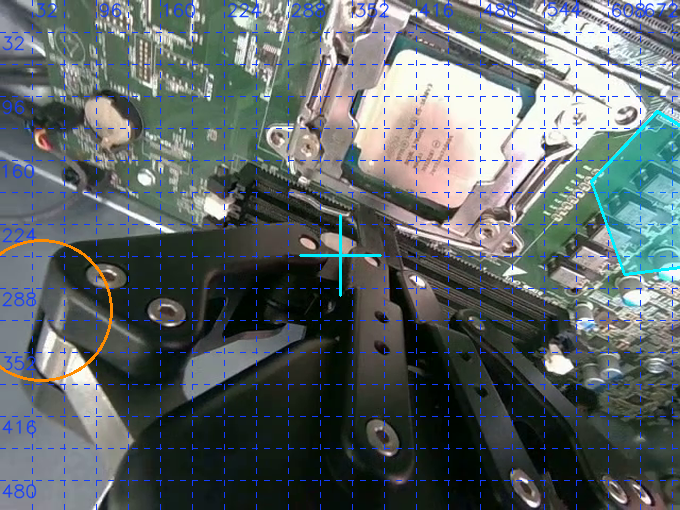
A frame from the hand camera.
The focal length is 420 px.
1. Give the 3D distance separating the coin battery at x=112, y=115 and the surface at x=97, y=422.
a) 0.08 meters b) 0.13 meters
b) 0.13 meters
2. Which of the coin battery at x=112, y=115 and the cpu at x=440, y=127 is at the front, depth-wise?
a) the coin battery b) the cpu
b) the cpu
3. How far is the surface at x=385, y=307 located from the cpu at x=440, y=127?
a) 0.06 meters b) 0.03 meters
a) 0.06 meters
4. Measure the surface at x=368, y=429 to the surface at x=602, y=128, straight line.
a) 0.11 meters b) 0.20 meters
a) 0.11 meters
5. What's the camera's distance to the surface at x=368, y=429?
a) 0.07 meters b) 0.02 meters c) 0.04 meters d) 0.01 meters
a) 0.07 meters
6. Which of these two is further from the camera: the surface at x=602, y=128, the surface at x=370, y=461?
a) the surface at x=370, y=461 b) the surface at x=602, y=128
b) the surface at x=602, y=128
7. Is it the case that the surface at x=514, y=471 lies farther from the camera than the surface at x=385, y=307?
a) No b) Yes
a) No
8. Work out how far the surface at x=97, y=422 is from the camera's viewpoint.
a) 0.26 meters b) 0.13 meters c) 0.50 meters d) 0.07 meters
d) 0.07 meters
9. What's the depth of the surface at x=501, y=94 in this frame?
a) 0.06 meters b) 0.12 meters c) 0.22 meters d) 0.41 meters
b) 0.12 meters
